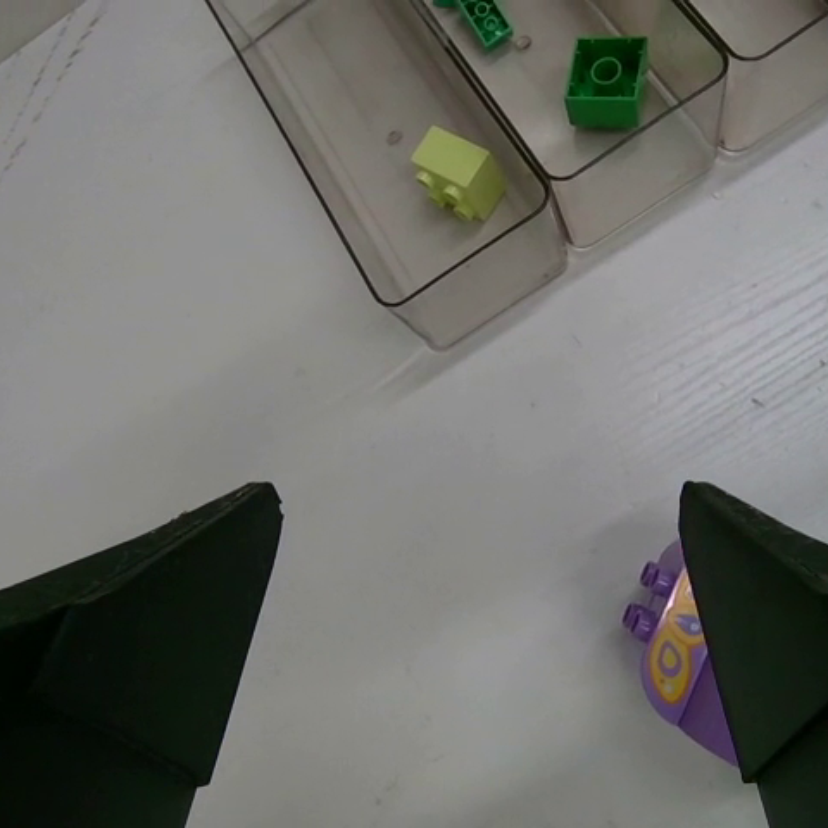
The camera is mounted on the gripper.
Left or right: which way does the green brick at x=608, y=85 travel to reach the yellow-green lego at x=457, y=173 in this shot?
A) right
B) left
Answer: B)
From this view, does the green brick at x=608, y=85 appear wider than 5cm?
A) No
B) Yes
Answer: A)
